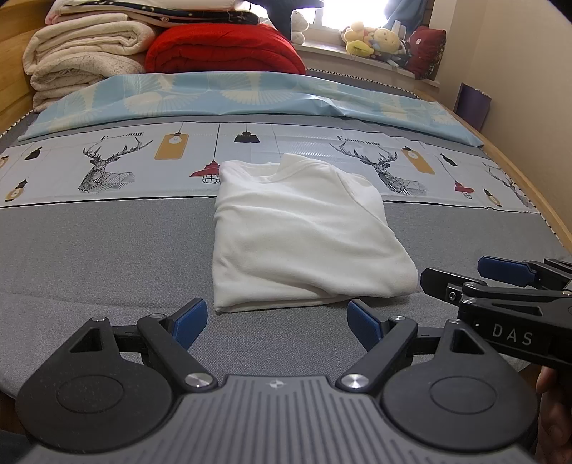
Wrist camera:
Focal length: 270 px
- closer: the blue patterned sheet at (215,96) or the deer-print sheet at (107,168): deer-print sheet
- the red quilt at (222,50) distance to camera (cm): 68
- sensor-to-spot at (99,211) distance (cm): 35
- distance camera to the small white shirt at (304,232) (cm): 31
- the spot at (83,200) to the spot at (168,420) depth separation (cm): 32
